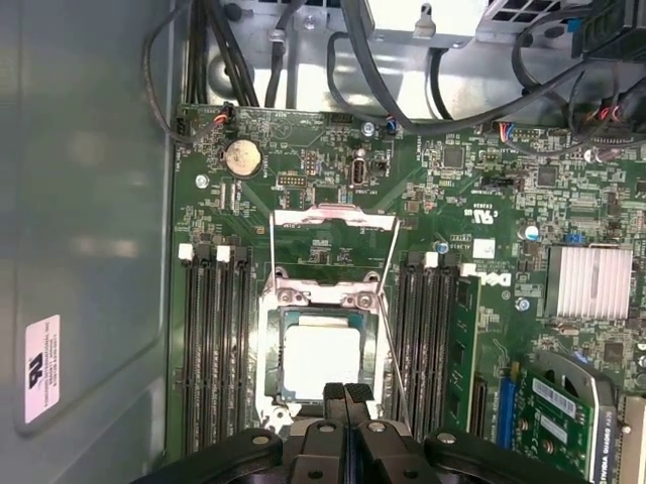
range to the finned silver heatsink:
23.4 centimetres.
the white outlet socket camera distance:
Not in the image.
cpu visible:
Yes.
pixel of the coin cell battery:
(x=240, y=157)
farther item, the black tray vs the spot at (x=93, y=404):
Black tray not visible.
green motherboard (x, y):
(x=485, y=202)
